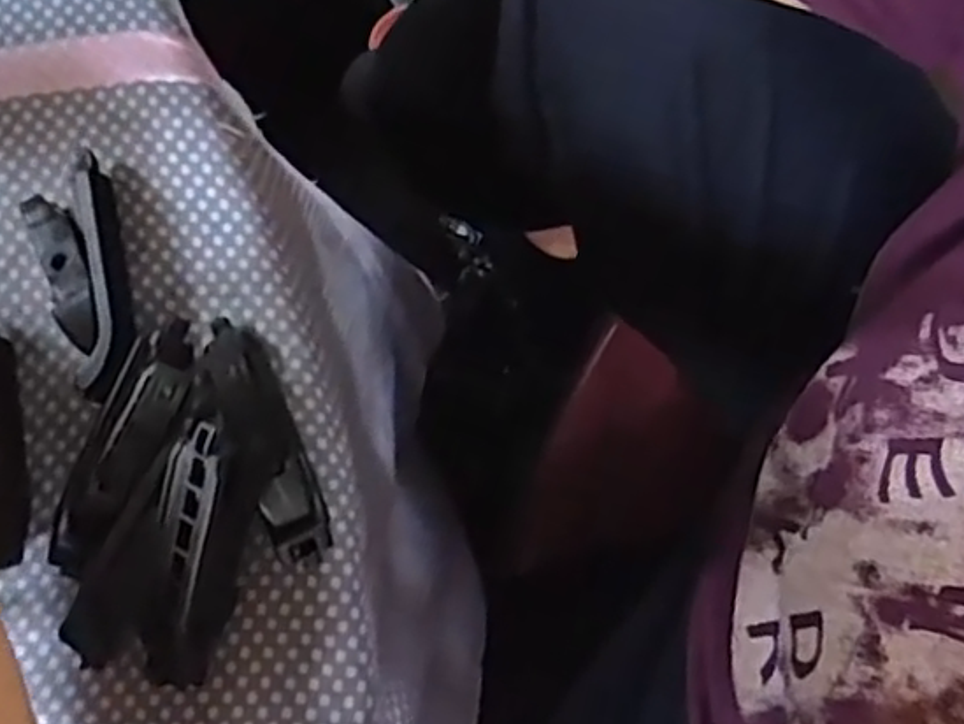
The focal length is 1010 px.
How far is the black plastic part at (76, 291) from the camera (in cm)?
30.5
